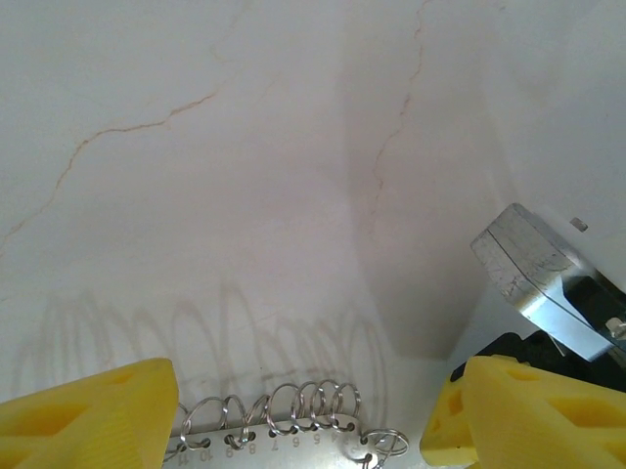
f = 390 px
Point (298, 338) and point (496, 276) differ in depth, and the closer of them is point (496, 276).
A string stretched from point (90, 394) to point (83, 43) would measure 19.4 centimetres.
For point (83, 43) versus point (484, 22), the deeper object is point (484, 22).
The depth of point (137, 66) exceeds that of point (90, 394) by 12.8 centimetres.
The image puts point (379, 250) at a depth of 21.6 centimetres.
